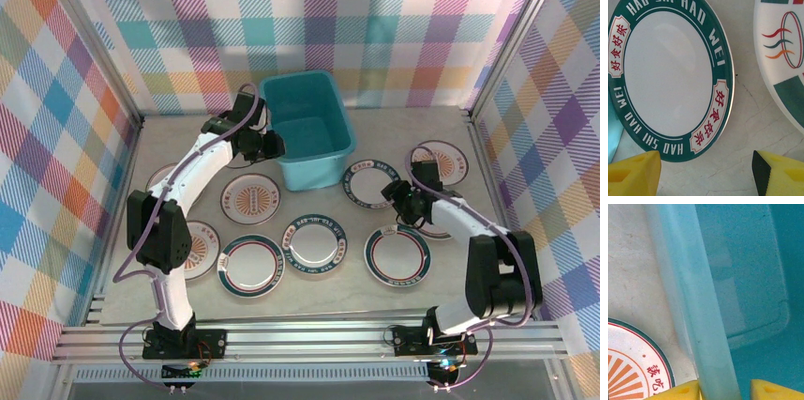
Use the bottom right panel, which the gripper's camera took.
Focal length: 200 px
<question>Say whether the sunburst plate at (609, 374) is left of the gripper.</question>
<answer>yes</answer>
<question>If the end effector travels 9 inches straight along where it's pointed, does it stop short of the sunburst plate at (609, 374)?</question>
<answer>no</answer>
